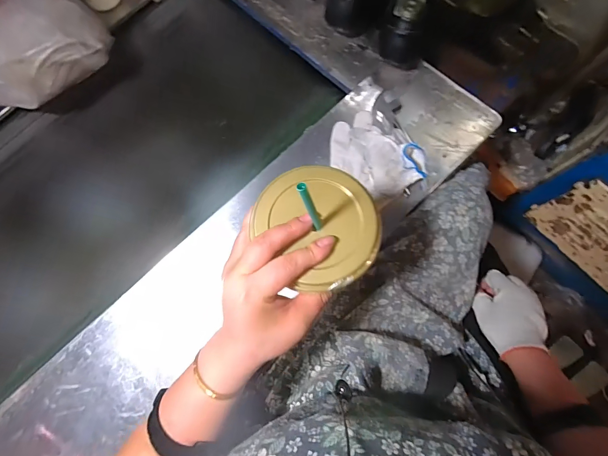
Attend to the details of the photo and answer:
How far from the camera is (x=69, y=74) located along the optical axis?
58.8cm

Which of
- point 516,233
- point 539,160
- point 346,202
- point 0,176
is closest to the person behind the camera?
point 346,202

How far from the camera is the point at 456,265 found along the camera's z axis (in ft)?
1.578

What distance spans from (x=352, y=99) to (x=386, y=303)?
0.364 m

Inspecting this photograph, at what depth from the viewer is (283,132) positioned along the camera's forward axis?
624mm

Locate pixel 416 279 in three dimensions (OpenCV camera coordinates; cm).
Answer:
(15.5, 7.1, 47.4)

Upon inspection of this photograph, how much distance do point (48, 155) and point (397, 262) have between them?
2.377 ft

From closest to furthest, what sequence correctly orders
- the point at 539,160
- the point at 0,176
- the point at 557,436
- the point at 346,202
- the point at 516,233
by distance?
1. the point at 346,202
2. the point at 557,436
3. the point at 0,176
4. the point at 539,160
5. the point at 516,233

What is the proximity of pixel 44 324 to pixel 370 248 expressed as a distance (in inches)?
27.72

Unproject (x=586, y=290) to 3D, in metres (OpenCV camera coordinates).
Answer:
(0.899, 0.199, 1.089)

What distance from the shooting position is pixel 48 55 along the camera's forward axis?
0.536 meters

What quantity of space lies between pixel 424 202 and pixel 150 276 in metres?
0.458

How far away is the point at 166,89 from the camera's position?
0.746 m

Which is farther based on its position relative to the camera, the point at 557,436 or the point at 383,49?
the point at 383,49

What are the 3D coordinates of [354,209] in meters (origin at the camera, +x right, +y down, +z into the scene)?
(0.045, -0.016, 0.303)

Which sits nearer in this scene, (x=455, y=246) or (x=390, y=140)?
(x=455, y=246)

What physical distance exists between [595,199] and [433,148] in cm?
49.3

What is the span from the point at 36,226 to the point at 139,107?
0.324m

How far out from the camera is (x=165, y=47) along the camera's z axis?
737 millimetres

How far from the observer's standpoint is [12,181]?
69.5cm

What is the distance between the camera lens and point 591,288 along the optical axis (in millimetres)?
1080

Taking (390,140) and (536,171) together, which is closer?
(390,140)

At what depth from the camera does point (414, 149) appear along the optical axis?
0.542m
